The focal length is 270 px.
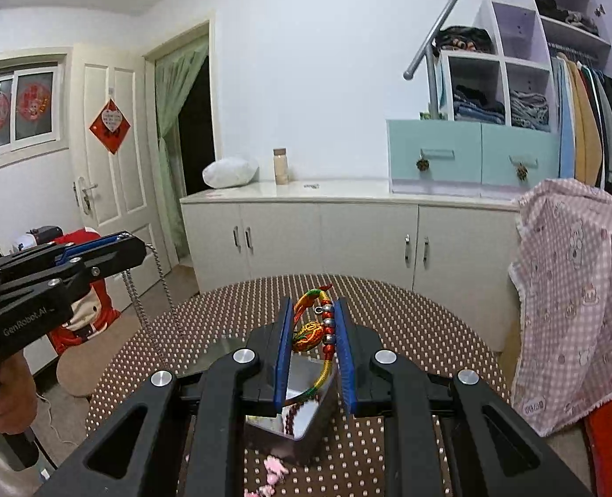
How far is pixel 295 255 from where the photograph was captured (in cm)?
115.6

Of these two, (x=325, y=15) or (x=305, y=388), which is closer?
(x=305, y=388)

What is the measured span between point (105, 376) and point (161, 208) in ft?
7.17

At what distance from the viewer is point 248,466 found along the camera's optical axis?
19.7cm

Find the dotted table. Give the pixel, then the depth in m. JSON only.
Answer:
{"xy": [423, 329], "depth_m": 0.369}

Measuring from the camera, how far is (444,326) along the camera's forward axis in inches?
14.42

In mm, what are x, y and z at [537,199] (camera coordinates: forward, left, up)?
(685, -811, 164)

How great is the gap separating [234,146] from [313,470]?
5.633ft

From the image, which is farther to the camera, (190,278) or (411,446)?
(190,278)

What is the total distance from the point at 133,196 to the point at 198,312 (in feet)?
6.10

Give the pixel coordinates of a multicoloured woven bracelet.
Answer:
[313,334]

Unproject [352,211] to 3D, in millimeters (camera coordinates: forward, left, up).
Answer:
(995, -174, 139)

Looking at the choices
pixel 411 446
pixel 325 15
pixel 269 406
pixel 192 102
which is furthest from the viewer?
pixel 192 102

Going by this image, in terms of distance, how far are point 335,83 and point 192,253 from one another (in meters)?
1.19

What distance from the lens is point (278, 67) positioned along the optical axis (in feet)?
4.30

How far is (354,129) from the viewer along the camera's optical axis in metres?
1.30

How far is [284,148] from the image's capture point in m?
1.38

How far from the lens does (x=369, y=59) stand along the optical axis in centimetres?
112.2

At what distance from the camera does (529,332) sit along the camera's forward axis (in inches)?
27.49
